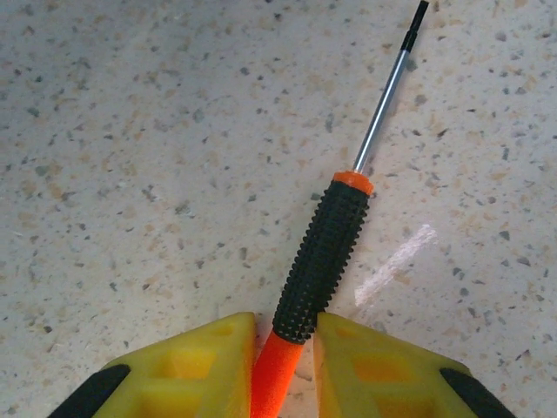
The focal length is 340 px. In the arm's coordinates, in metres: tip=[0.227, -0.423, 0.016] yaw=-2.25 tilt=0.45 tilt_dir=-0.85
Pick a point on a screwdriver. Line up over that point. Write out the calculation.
Screwdriver: at (327, 252)
Spot straight below the gripper: (283, 333)
Gap right in the image ~ 0.011 m
Gap up in the image ~ 0.023 m
Image right, in the arm's axes = (cos(yaw), sin(yaw)) = (cos(-2.25), sin(-2.25)) = (-0.628, -0.778)
Image up, in the arm's axes = (-sin(yaw), cos(yaw)) = (0.778, -0.628)
Move = gap right * image right + gap up * image up = 0.011 * (-0.628, -0.778) + 0.023 * (0.778, -0.628) = (0.011, -0.023) m
New position = tip + move = (0.227, -0.423) + (0.011, -0.023) = (0.238, -0.446) m
Distance to move = sqrt(0.011**2 + (-0.023)**2) = 0.025 m
Lined up before moving (within 0.02 m)? 0.025 >= 0.02, so no
